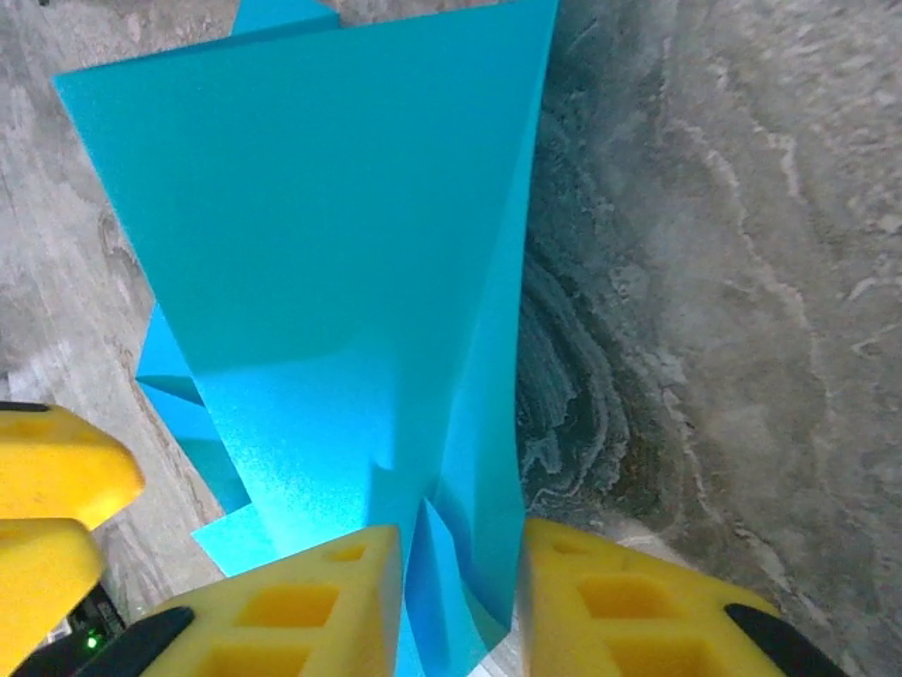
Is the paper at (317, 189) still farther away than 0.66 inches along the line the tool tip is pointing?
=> yes
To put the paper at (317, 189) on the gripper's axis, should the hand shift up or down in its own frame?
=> up
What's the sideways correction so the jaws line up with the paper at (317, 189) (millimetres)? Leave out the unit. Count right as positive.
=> -25
